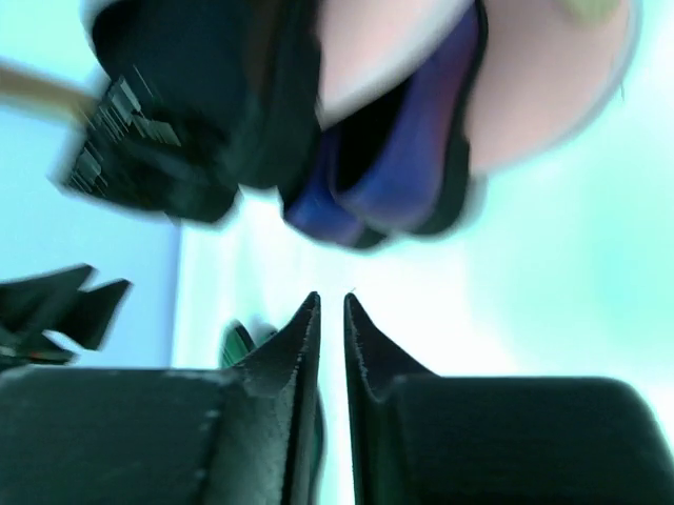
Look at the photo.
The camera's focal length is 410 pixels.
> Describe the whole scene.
Two dark gripper fingers reach up from the bottom of the photo over a bright, pale surface. At the top are blurry purple-blue shoes with dark soles, next to a black object and some pale pink shapes. More dark objects show at the left edge and behind the gripper.
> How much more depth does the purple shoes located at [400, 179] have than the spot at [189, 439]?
25.6cm
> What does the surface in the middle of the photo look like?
It is a plain, very bright white surface with a pale blue-green tint.
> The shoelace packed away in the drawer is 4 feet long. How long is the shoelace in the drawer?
4 feet
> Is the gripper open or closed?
Nearly closed, with a narrow gap
